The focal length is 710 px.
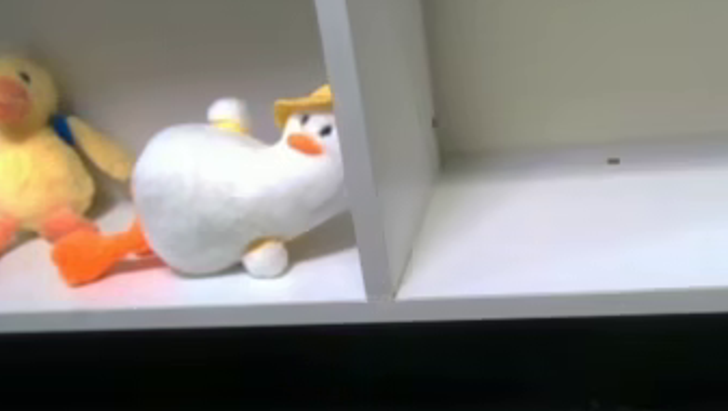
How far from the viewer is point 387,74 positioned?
1.150ft

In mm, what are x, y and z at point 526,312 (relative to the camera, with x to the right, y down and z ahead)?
(73, 48, 312)

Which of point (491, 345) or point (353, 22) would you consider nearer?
point (353, 22)

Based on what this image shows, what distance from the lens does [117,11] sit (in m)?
0.473

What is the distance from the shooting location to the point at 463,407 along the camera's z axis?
1.238ft

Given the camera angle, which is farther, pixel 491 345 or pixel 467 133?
pixel 467 133

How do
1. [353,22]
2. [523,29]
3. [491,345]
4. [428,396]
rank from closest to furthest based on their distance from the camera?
[353,22] < [428,396] < [491,345] < [523,29]

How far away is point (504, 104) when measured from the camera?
1.559ft

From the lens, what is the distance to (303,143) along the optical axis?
360 mm

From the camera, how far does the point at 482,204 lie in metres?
0.411

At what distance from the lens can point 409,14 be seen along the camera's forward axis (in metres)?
0.419

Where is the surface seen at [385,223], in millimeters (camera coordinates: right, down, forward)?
(10, 9, 320)

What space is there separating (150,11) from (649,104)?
323 millimetres

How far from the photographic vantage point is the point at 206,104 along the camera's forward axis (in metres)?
0.485

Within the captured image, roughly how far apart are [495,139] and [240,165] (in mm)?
198

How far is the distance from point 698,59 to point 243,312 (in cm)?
31.8

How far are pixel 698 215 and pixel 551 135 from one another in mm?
141

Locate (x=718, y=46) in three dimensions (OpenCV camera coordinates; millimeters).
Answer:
(219, -97, 434)

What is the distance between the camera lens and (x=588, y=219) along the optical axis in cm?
36.9

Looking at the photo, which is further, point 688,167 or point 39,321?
point 688,167

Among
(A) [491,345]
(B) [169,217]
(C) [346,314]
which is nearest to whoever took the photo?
(C) [346,314]

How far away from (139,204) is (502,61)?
24.3cm

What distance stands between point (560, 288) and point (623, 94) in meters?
0.200
